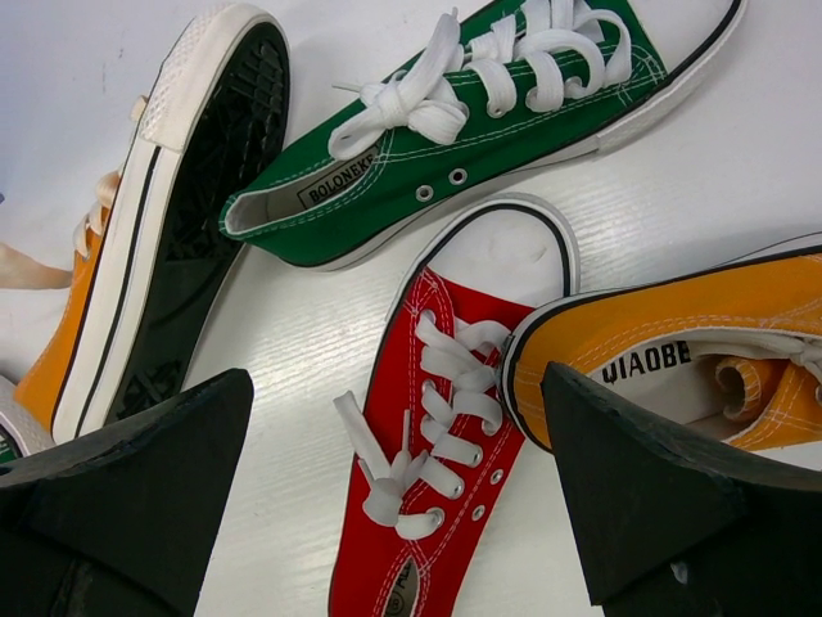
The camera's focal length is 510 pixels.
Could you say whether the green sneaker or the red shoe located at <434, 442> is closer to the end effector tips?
The red shoe
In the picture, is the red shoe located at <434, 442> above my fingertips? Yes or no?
No
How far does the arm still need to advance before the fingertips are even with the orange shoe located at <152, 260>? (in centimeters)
7.8cm
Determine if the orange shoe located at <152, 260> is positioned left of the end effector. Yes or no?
Yes
